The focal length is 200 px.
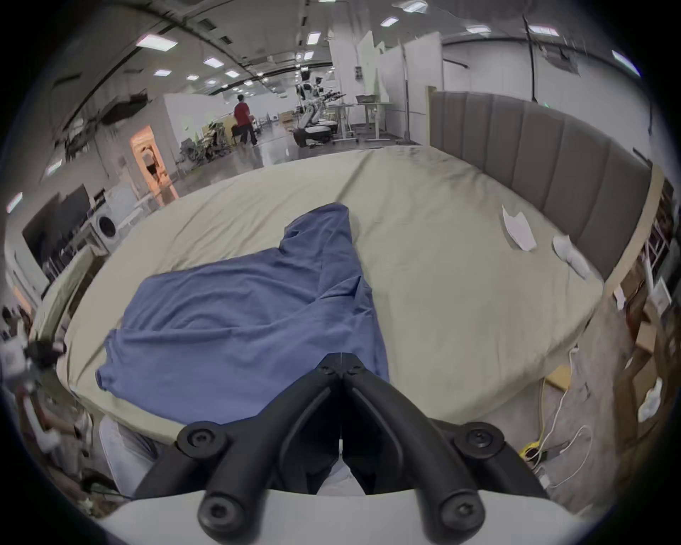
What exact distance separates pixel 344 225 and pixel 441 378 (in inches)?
12.87

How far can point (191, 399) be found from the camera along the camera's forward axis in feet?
0.649

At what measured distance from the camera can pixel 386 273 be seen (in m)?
0.334

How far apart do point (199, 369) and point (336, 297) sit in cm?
23.8

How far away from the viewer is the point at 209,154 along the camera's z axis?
186.46 inches

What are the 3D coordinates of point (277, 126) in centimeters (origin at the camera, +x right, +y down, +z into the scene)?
(-212.7, -496.3, 546.6)

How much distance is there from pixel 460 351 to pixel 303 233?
13.82 inches

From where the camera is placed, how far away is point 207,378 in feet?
0.730

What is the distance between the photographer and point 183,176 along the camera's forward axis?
452.4cm

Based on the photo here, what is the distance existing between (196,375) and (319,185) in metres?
0.618

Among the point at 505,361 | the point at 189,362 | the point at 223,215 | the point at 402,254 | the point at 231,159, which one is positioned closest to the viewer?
the point at 505,361

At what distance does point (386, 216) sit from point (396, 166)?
39.2cm

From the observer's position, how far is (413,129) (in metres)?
2.576

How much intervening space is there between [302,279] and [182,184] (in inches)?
227.28

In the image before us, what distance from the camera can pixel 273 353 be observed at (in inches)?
9.61

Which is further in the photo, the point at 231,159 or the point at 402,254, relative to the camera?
the point at 231,159

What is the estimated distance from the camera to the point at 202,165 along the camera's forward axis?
4701 mm

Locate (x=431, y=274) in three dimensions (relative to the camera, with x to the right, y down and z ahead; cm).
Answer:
(15.4, 0.3, 32.1)

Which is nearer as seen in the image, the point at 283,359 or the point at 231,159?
the point at 283,359

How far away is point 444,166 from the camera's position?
68.2cm

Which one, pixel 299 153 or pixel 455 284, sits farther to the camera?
pixel 299 153

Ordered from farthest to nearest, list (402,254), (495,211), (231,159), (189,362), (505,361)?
1. (231,159)
2. (495,211)
3. (402,254)
4. (189,362)
5. (505,361)

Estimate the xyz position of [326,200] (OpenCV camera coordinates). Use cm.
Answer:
(-3.8, -20.3, 54.1)
